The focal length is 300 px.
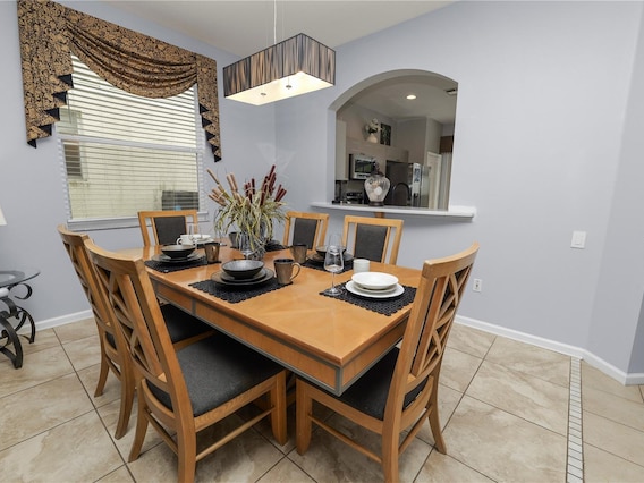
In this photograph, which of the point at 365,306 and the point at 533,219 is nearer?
the point at 365,306

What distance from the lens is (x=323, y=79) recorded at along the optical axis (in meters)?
1.71

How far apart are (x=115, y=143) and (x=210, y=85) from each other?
1141 millimetres

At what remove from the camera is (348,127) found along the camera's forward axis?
16.5 ft

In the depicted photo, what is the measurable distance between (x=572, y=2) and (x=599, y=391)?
252cm

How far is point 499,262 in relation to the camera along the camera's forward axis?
2.50 meters

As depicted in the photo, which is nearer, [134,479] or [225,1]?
[134,479]

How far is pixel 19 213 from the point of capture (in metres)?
2.39

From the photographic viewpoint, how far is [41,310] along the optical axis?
2.57 meters

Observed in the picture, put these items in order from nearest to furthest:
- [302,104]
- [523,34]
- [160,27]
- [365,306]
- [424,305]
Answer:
[424,305], [365,306], [523,34], [160,27], [302,104]

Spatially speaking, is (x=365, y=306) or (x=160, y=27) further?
(x=160, y=27)

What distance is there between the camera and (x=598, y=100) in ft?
6.54

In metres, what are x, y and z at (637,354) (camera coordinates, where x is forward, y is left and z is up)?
(1.91, -2.00, -0.72)

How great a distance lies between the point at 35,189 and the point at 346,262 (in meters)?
2.55

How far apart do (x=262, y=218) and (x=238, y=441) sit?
1116 mm

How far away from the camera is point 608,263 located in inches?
80.3

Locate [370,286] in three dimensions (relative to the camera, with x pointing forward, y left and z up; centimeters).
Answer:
(131, -21, -19)

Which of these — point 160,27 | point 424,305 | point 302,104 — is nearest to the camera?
point 424,305

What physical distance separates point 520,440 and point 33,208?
3631mm

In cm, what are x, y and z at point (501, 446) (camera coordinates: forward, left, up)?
(146, -87, -99)

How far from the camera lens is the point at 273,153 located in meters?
4.12

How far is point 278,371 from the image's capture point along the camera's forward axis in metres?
1.32

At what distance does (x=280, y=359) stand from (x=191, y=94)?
10.7 ft
